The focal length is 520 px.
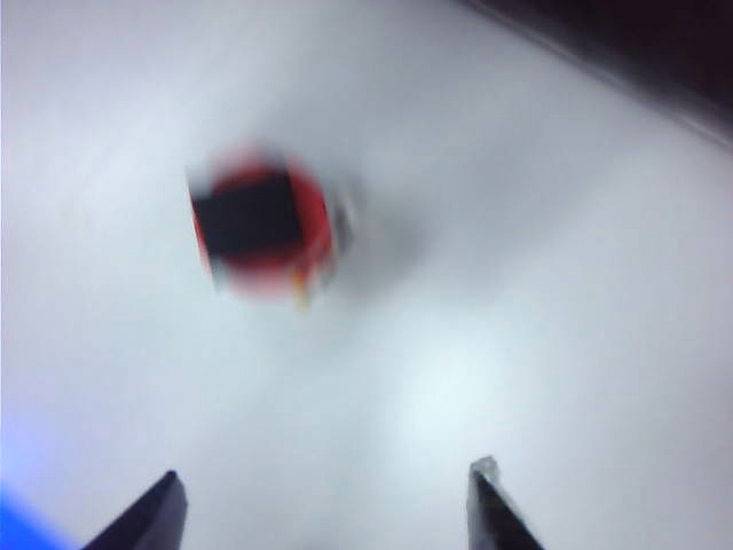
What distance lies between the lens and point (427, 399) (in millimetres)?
246

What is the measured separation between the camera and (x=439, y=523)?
0.838ft

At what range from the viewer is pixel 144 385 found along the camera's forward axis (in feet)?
0.854

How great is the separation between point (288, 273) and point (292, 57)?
10.1 cm

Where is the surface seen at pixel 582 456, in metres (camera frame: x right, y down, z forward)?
(0.097, 0.085, 0.242)

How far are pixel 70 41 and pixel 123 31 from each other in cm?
2.6

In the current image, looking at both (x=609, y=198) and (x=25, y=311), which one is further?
(x=25, y=311)

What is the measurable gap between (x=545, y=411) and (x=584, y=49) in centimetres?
15.8

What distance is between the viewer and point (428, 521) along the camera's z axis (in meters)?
0.256

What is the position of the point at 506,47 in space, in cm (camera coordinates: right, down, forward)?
(5.6, -9.4, 21.9)

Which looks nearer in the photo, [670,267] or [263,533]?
[670,267]

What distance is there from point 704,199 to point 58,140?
0.290 meters

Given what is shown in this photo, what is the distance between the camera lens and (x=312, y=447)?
25.6cm

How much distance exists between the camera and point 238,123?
0.236 meters

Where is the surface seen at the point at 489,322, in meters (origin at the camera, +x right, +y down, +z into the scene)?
(0.053, 0.022, 0.237)

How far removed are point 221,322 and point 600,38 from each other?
208mm

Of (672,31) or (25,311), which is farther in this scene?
(25,311)

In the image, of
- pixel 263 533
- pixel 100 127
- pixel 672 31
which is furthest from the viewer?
pixel 263 533

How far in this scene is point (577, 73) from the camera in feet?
0.713

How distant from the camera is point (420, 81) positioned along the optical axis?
0.225 meters

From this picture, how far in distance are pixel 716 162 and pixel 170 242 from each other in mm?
243

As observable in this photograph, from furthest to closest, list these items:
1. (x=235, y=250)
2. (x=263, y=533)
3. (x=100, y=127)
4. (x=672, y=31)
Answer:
1. (x=263, y=533)
2. (x=100, y=127)
3. (x=672, y=31)
4. (x=235, y=250)

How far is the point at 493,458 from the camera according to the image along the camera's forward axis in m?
0.247
